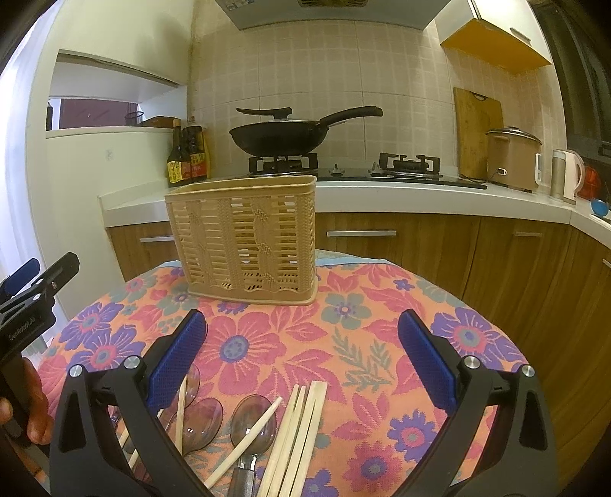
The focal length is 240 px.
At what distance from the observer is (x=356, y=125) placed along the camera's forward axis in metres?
0.91

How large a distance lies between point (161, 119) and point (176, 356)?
3.469ft

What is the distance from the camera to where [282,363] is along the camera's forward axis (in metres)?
0.20

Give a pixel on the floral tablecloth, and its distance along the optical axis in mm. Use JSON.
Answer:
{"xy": [355, 317], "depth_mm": 259}

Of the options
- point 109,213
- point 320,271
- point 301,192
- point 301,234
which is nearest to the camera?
point 301,192

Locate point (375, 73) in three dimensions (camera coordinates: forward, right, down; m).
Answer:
(0.797, 0.318, -0.780)

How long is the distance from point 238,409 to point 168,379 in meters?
0.11

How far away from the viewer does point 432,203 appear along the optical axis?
42.4 centimetres

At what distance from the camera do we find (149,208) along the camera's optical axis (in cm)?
47.5

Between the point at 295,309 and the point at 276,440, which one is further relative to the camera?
the point at 295,309

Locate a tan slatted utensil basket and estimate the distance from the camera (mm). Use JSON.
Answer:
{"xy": [248, 240], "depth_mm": 258}

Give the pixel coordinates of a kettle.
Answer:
(567, 172)

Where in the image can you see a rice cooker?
(511, 156)

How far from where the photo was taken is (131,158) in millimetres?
594

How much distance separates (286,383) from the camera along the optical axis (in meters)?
0.18

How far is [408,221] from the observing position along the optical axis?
45.8 cm

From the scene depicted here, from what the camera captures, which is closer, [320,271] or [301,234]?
[301,234]

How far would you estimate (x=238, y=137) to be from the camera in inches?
24.70

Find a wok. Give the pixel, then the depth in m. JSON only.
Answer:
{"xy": [282, 134], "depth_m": 0.585}

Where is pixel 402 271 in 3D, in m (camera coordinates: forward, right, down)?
(0.341, 0.153, 0.035)

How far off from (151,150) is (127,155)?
14.1cm

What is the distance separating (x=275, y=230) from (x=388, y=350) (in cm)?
17.2

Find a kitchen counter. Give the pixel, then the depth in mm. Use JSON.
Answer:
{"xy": [420, 191], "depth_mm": 417}
